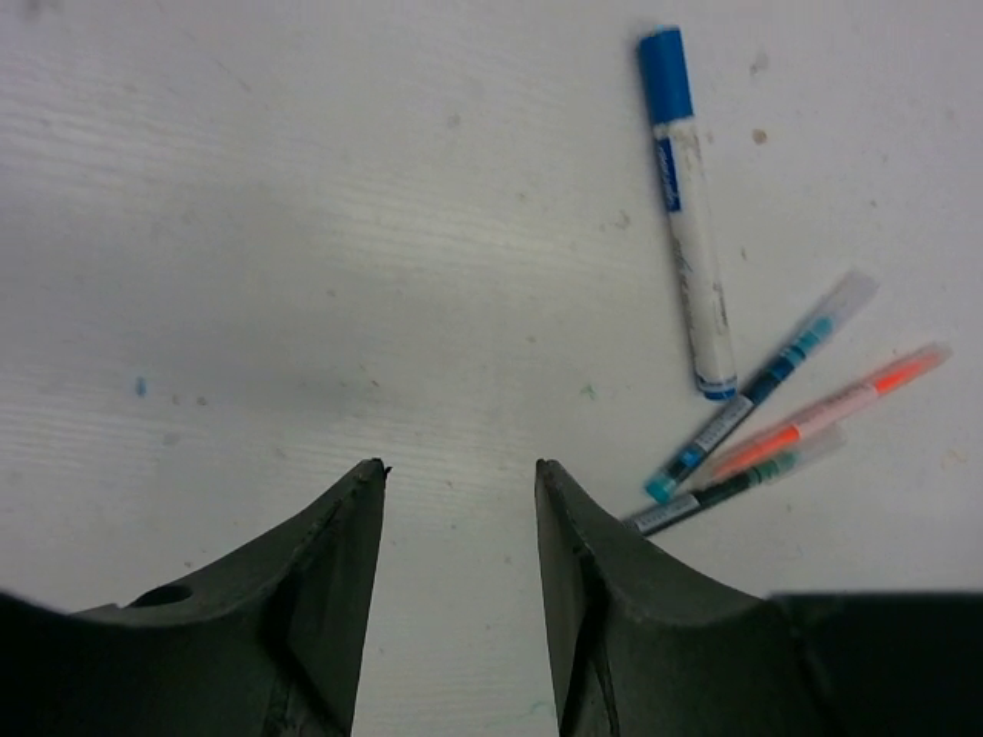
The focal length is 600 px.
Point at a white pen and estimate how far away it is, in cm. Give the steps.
Position in the image: (661, 49)
Endpoints: (669, 217), (708, 210)
Size in pixels = sqrt((708 - 669)**2 + (217 - 210)**2) = 40 px
True size ~ 1.5 cm
Distance from the camera = focal length * true size / size in pixels = 600 * 1.5 / 40 = 22.5 cm
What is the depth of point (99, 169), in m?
0.174
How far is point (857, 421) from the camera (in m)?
0.293
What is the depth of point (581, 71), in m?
0.213
